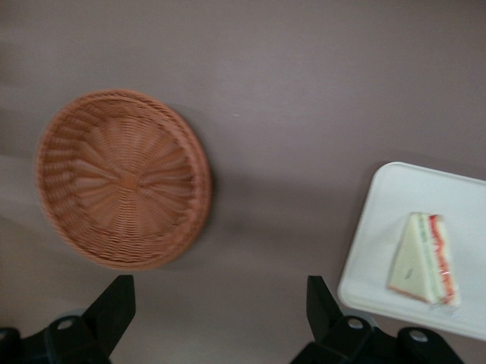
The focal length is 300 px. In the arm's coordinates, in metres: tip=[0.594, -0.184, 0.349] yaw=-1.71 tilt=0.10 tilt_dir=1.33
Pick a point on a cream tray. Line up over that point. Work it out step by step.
Cream tray: at (379, 250)
Going straight down, the gripper lands at: (256, 184)
Offset right in the image ≈ 0.212 m
Offset up in the image ≈ -0.114 m
Image right, in the arm's axes = (cos(yaw), sin(yaw)) = (cos(-1.71), sin(-1.71)) = (-0.139, -0.990)
Image up, in the arm's axes = (-sin(yaw), cos(yaw)) = (0.990, -0.139)
Move = offset right * image right + offset up * image up = 0.212 * (-0.139, -0.990) + (-0.114) * (0.990, -0.139) = (-0.142, -0.194) m
Goal = tip + move = (0.594, -0.184) + (-0.142, -0.194) = (0.452, -0.378) m
Length of the move = sqrt((-0.142)^2 + (-0.194)^2) = 0.240 m
Lined up already (within 0.02 m)? 0.240 >= 0.02, so no
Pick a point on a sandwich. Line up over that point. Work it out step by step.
Sandwich: at (425, 259)
Going straight down, the gripper lands at: (256, 184)
Offset right in the image ≈ 0.253 m
Offset up in the image ≈ -0.101 m
Image right, in the arm's axes = (cos(yaw), sin(yaw)) = (cos(-1.71), sin(-1.71)) = (-0.139, -0.990)
Image up, in the arm's axes = (-sin(yaw), cos(yaw)) = (0.990, -0.139)
Move = offset right * image right + offset up * image up = 0.253 * (-0.139, -0.990) + (-0.101) * (0.990, -0.139) = (-0.135, -0.236) m
Goal = tip + move = (0.594, -0.184) + (-0.135, -0.236) = (0.459, -0.420) m
Length of the move = sqrt((-0.135)^2 + (-0.236)^2) = 0.272 m
Lined up already (within 0.02 m)? 0.272 >= 0.02, so no
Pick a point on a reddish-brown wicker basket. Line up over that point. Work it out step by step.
Reddish-brown wicker basket: at (121, 178)
Going straight down, the gripper lands at: (256, 184)
Offset right in the image ≈ -0.232 m
Offset up in the image ≈ 0.013 m
Image right, in the arm's axes = (cos(yaw), sin(yaw)) = (cos(-1.71), sin(-1.71)) = (-0.139, -0.990)
Image up, in the arm's axes = (-sin(yaw), cos(yaw)) = (0.990, -0.139)
Move = offset right * image right + offset up * image up = -0.232 * (-0.139, -0.990) + 0.013 * (0.990, -0.139) = (0.045, 0.228) m
Goal = tip + move = (0.594, -0.184) + (0.045, 0.228) = (0.639, 0.044) m
Length of the move = sqrt(0.045^2 + 0.228^2) = 0.232 m
Lined up already (within 0.02 m)? 0.232 >= 0.02, so no
